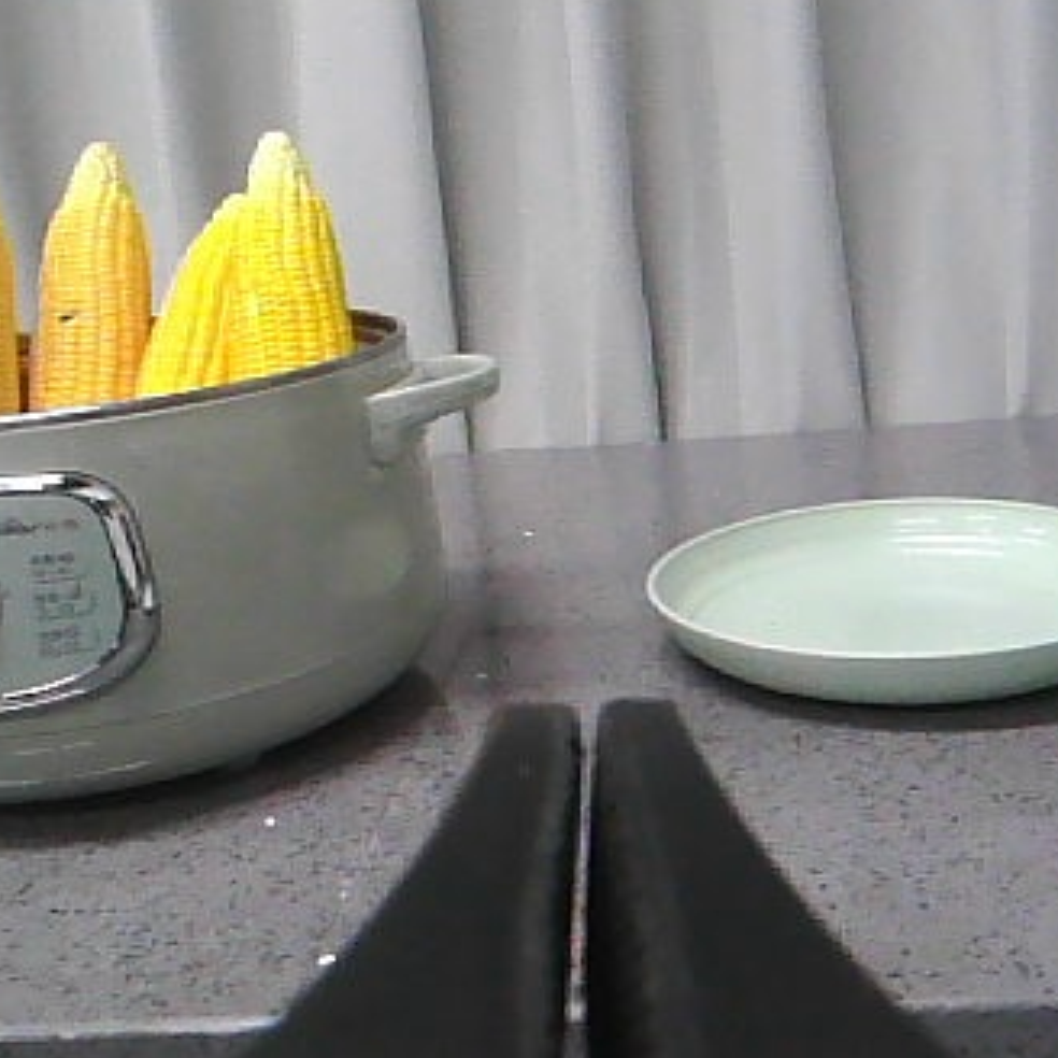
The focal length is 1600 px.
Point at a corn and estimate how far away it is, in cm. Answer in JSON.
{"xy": [85, 343], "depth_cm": 64.6}
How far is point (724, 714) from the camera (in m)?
0.559
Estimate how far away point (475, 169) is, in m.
0.995
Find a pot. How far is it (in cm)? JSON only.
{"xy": [127, 591], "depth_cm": 49.1}
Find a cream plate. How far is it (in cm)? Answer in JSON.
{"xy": [888, 598], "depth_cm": 64.6}
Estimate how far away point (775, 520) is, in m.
0.699
